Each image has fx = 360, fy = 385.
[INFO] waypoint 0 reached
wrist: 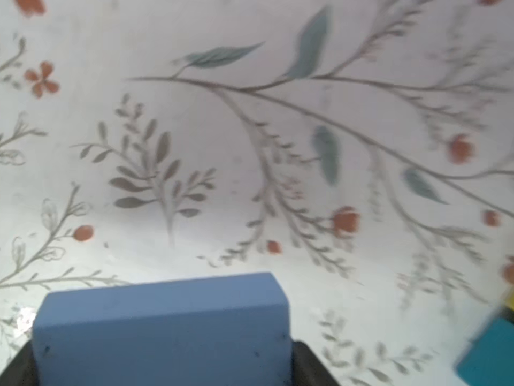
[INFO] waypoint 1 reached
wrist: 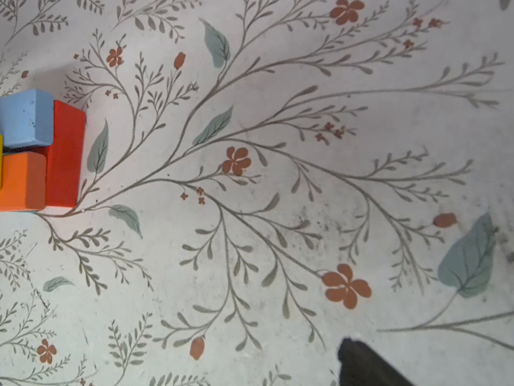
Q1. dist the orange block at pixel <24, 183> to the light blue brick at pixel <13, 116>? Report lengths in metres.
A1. 0.038

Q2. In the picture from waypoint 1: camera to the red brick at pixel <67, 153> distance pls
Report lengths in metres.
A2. 0.202

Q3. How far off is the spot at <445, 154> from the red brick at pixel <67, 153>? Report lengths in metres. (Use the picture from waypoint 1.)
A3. 0.197

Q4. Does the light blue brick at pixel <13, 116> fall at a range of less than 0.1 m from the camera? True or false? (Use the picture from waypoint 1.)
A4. False

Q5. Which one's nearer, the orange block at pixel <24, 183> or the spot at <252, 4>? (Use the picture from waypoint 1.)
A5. orange block at pixel <24, 183>

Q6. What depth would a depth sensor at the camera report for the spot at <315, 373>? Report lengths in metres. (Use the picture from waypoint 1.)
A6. 0.185

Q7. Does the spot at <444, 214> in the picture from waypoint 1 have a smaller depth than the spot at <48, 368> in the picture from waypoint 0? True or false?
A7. False

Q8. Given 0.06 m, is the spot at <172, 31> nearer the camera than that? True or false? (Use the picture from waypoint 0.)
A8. False

